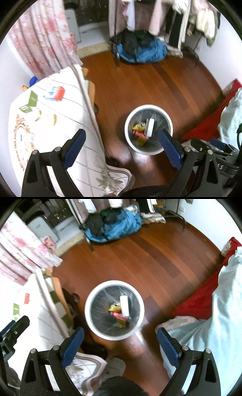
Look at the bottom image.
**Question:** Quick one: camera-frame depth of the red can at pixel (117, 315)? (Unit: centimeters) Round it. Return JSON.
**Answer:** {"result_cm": 55}

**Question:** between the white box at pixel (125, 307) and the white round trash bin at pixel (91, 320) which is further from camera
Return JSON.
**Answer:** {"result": "white box"}

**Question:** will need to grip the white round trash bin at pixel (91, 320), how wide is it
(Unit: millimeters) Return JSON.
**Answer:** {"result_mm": 255}

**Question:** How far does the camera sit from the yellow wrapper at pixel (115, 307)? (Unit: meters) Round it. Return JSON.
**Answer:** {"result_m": 0.56}

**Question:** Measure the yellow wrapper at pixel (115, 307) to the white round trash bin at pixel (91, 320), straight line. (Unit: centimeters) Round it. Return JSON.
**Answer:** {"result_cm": 20}

